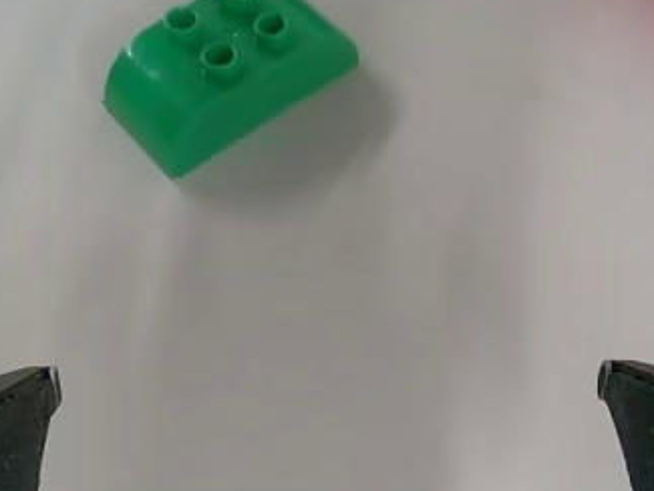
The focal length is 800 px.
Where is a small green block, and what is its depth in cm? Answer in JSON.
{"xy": [230, 59], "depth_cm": 19.6}
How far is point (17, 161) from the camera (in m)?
0.21
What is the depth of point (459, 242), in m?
0.20
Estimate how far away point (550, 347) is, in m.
0.19
